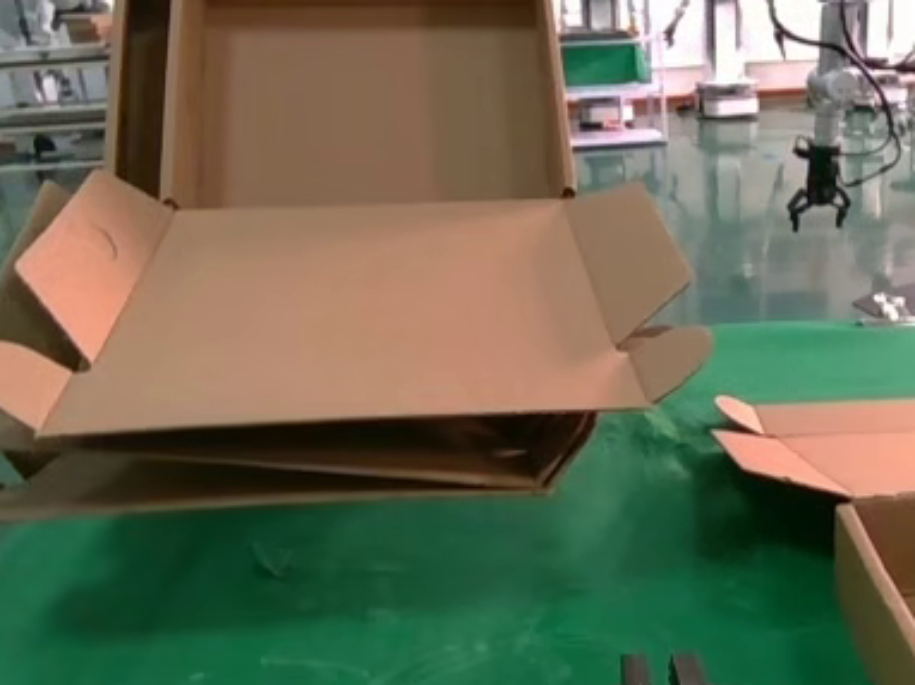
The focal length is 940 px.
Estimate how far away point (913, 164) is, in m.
4.44
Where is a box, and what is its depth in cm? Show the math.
Position in the image: (336, 75)
Opposite edges: (168, 80), (561, 80)
Apparent span = 561 − 168 = 393 px
Physical span ≈ 24.4 cm
Depth = focal length × physical span / apparent span = 940 × 24.4 / 393 = 58.4 cm
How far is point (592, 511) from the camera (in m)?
0.50
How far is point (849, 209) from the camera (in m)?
3.96
